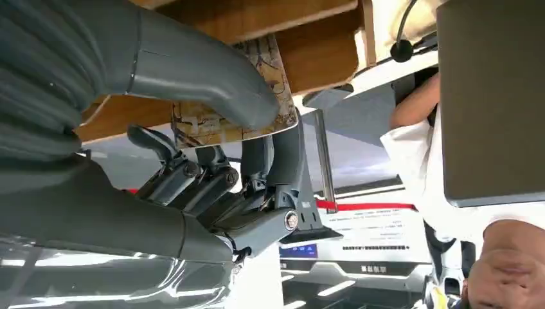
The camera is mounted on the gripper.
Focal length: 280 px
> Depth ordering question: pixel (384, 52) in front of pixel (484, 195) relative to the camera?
Nope.
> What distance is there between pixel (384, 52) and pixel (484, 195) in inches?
11.2
